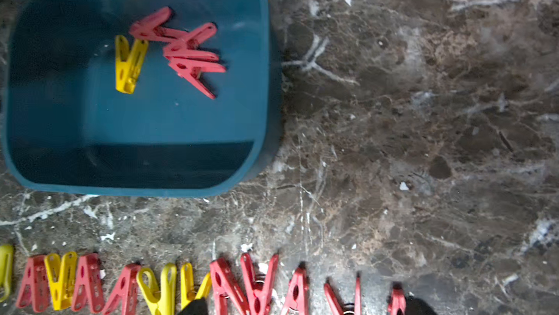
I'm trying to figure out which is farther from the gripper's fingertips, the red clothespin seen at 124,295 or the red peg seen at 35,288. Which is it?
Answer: The red peg.
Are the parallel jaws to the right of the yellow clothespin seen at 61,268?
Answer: Yes.
